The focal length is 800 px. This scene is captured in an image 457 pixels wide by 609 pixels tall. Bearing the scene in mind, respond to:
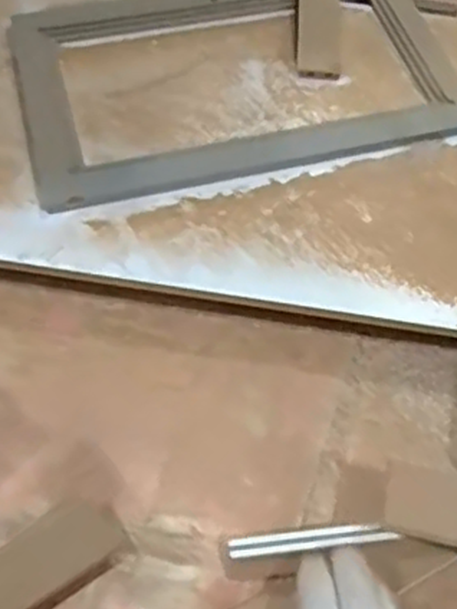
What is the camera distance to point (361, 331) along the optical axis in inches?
28.15

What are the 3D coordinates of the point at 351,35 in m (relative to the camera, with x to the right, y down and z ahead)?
(0.132, -0.289, 0.832)

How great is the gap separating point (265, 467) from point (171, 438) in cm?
7.7

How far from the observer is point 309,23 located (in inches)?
32.77

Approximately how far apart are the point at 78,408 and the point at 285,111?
343mm

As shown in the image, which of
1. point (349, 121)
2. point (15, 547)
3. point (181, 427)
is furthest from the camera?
point (349, 121)

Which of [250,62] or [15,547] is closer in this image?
[15,547]

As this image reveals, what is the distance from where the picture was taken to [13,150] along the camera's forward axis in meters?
0.727

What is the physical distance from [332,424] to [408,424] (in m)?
0.063

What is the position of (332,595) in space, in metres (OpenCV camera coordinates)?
(0.062, 0.171, 0.496)

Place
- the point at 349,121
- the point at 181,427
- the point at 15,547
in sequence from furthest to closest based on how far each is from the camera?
the point at 349,121 → the point at 181,427 → the point at 15,547

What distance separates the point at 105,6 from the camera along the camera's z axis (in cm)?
83.2

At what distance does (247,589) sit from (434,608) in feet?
0.440

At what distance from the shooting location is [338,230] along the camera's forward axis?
699 millimetres

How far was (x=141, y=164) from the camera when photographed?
0.715 m

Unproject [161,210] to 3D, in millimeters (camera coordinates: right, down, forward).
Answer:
(-59, -83, 698)

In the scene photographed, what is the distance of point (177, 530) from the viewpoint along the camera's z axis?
61.7 centimetres

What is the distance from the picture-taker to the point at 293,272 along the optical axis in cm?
67.4

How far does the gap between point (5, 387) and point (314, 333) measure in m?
0.266

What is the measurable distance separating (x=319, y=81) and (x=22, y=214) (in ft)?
1.067

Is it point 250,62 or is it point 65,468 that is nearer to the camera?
point 65,468

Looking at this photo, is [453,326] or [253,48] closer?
[453,326]

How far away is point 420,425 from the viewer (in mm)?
670
